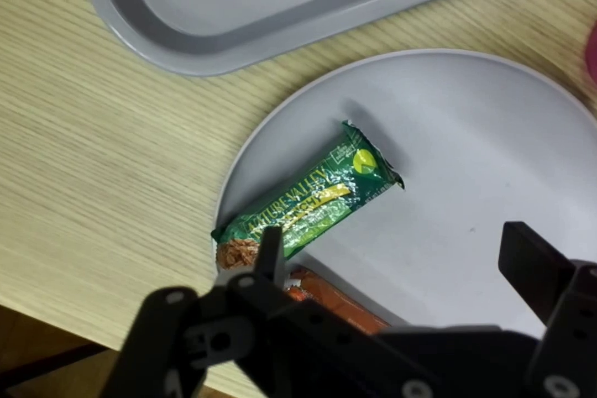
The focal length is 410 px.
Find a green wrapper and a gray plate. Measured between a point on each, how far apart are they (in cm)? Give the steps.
Green wrapper: at (353, 174), depth ~ 23.5 cm
Gray plate: at (496, 147), depth ~ 24.6 cm
Difference across the image ~ 8.9 cm
Depth difference = 24.6 - 23.5 = 1.1 cm
Distance = sqrt(difference across the image**2 + depth difference**2) = sqrt(8.9**2 + 1.1**2) = 9.0 cm
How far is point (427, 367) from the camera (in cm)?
8.5
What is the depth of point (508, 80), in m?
0.224
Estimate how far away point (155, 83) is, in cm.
24.3
